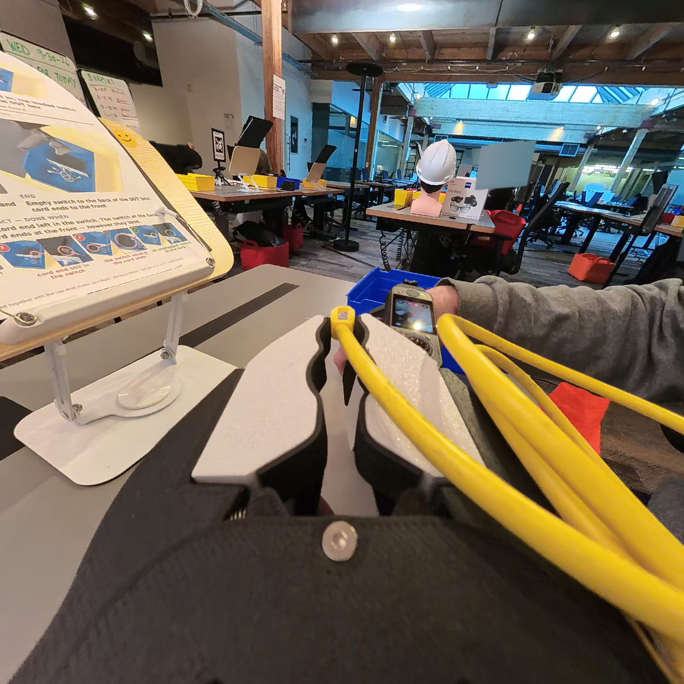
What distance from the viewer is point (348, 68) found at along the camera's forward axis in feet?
9.952

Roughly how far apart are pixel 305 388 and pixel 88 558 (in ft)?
0.178

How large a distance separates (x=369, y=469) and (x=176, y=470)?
0.045 metres

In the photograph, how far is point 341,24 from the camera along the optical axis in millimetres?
3430

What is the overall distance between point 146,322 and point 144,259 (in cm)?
30.1

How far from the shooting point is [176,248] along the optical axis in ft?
1.164

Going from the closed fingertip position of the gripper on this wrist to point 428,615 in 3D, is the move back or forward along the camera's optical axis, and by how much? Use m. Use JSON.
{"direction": "back", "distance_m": 0.101}

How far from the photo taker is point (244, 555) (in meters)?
0.047

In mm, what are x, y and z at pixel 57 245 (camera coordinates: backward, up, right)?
(-266, 89, -264)

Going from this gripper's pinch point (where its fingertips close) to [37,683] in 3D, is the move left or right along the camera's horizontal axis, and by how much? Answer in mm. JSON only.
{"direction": "left", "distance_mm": 41}

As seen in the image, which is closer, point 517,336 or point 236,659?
point 236,659

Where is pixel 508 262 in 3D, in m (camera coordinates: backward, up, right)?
(-2.270, 0.633, 1.320)

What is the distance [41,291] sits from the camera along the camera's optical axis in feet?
0.785

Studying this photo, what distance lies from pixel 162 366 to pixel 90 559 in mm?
456

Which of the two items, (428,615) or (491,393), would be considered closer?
(428,615)

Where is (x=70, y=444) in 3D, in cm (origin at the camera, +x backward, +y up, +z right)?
(-32.2, -11.5, -30.5)

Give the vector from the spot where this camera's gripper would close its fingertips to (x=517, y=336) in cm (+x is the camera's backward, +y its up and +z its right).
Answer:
(-18.4, -0.5, 20.0)

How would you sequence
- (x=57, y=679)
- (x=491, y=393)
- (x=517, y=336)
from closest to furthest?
1. (x=57, y=679)
2. (x=491, y=393)
3. (x=517, y=336)

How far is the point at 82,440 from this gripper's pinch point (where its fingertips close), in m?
0.372

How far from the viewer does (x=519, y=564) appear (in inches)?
1.83

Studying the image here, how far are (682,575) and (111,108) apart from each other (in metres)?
1.923

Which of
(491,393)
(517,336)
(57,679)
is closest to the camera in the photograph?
(57,679)

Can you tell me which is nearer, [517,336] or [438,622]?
[438,622]

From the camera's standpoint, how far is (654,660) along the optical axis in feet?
0.135

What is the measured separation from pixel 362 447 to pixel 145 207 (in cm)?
42.2

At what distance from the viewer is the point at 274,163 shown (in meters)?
4.176

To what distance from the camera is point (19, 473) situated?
11.54 inches
